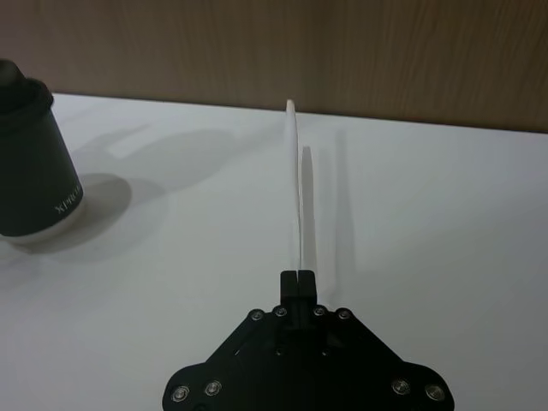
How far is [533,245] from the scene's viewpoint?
0.689 ft

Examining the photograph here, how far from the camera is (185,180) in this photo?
0.27 metres

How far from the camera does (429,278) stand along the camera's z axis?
19.5 cm

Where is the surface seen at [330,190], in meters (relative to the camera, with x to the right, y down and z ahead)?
(0.042, -0.011, 0.254)

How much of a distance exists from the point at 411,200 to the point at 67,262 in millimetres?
236

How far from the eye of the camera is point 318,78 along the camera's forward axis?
34.7 cm

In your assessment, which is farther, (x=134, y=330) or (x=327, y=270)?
(x=327, y=270)

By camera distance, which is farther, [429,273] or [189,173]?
[189,173]

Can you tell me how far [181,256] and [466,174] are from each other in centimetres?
22.1

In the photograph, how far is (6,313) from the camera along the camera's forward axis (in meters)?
0.19

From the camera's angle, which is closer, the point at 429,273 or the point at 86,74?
the point at 429,273

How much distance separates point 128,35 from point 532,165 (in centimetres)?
41.6

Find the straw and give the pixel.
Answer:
[297, 189]

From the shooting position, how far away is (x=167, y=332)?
0.18 meters

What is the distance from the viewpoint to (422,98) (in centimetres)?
32.9

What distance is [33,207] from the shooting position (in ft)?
0.74

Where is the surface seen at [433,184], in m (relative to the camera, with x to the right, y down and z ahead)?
(0.120, -0.016, 0.254)

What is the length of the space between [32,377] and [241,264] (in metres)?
0.12
